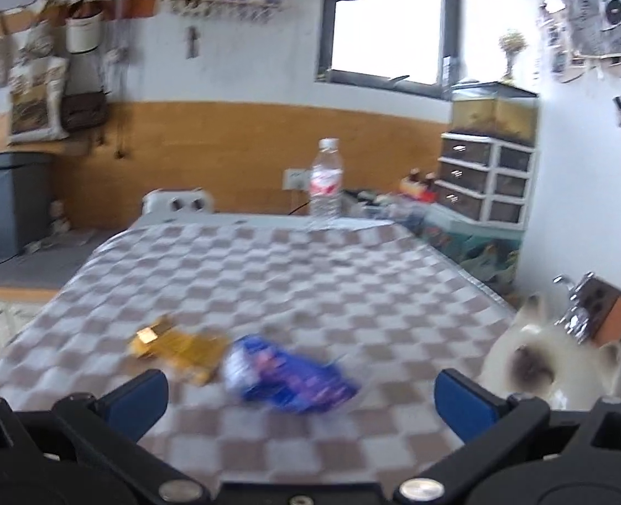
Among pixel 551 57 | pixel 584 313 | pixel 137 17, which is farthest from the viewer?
pixel 137 17

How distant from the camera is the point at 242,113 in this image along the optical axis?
5.191ft

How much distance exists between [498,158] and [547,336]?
3.477ft

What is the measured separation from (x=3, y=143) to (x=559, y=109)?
2186 mm

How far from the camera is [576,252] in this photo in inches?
41.45

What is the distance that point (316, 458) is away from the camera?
28.8 centimetres

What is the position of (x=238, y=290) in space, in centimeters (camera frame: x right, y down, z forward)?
(-10.6, 5.5, 60.0)

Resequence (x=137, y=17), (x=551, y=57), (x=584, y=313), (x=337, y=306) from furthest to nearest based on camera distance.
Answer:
(x=137, y=17), (x=551, y=57), (x=337, y=306), (x=584, y=313)

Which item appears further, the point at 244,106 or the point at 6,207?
the point at 244,106

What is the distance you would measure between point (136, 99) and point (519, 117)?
1.431 meters

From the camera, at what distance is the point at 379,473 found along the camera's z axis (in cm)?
27.6

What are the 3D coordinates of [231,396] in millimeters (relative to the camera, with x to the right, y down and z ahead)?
(-72, 131, 357)

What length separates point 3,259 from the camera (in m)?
1.191

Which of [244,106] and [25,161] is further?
[244,106]

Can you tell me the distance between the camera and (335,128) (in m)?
1.663

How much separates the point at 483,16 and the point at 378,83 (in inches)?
23.22

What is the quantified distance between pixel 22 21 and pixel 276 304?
70.68 inches

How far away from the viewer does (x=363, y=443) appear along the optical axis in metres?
0.309

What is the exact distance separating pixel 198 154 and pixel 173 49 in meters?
0.457

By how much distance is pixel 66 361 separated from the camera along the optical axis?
0.366 metres

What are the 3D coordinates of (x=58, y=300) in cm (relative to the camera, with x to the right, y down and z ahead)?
(-35.5, 6.4, 50.0)

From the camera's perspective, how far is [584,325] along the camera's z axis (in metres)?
0.286

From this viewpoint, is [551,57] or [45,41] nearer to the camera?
[551,57]
